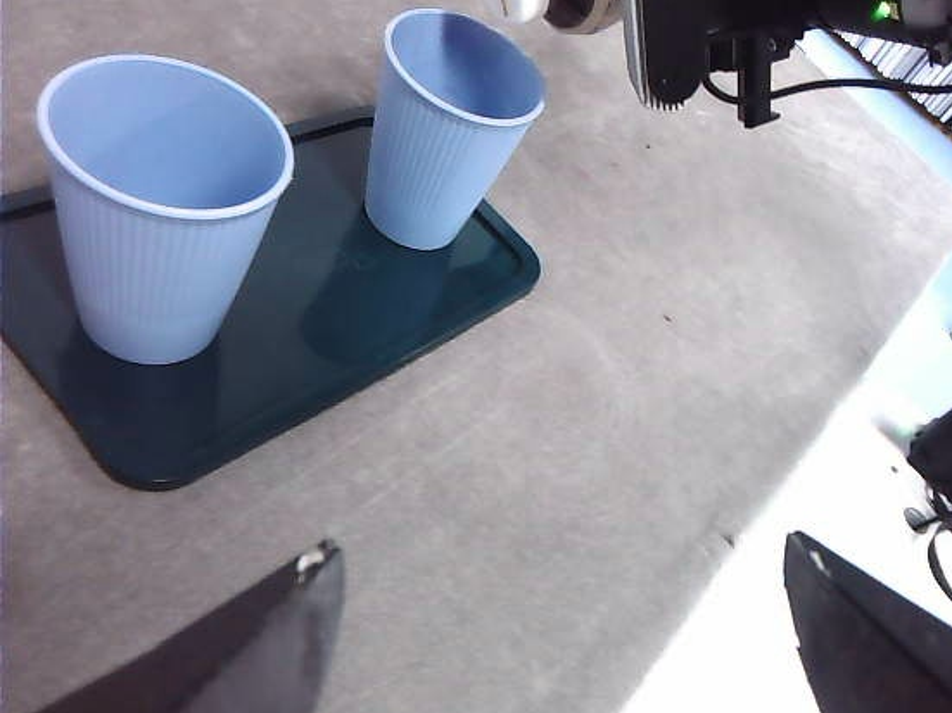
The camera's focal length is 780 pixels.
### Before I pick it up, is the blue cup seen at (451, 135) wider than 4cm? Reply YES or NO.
YES

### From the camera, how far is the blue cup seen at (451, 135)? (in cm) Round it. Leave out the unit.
38

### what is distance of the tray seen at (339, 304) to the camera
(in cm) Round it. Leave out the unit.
41

